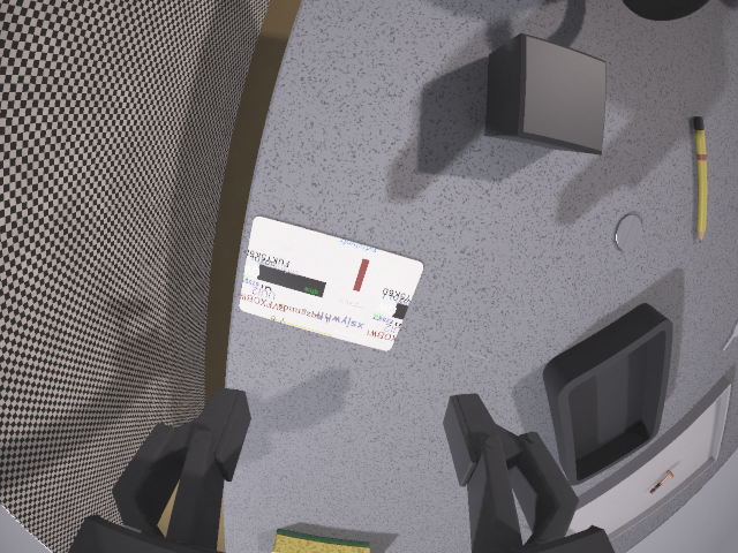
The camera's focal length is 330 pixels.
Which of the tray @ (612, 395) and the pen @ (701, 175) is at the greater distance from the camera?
tray
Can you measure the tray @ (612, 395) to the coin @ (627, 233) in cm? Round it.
13
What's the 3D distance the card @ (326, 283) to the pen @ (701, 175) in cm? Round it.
25
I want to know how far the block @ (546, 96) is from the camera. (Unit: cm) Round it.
10
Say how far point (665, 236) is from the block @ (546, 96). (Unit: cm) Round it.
15
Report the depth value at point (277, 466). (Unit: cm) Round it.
23
